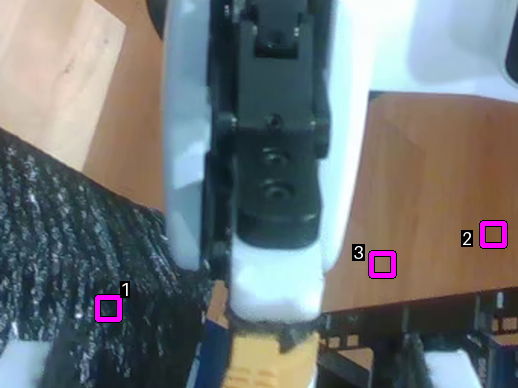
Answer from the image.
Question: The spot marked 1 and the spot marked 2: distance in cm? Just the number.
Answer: 224.6

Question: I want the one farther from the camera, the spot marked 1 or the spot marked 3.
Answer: spot marked 3

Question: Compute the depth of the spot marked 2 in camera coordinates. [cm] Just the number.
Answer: 268.0

